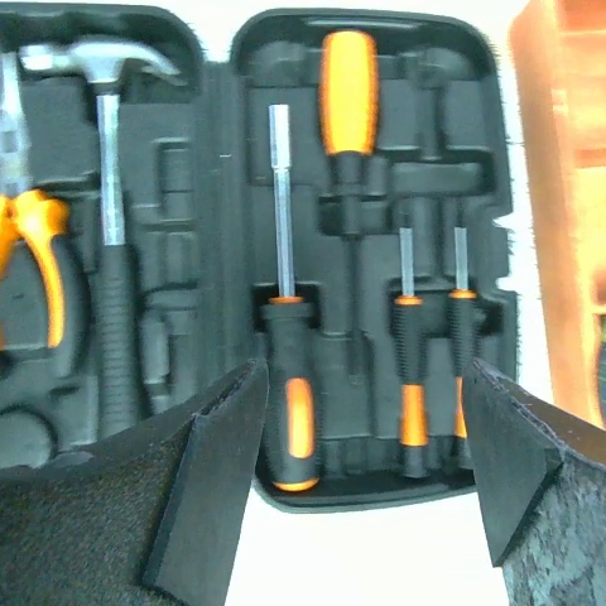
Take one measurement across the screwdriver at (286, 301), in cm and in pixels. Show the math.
Physical size: about 19.8 cm
Opposite edges: (279, 105), (293, 491)
Apparent size = sqrt((293 - 279)^2 + (491 - 105)^2) = 386 px
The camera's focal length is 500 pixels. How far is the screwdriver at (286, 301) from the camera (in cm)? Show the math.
Depth = focal length * physical size / apparent size = 500 * 19.8 / 386 = 25.6 cm
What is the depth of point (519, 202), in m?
0.295
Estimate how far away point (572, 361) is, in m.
0.265
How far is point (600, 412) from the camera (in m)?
0.246
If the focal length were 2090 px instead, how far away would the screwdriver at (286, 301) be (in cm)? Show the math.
Depth = focal length * physical size / apparent size = 2090 * 19.8 / 386 = 107.2 cm
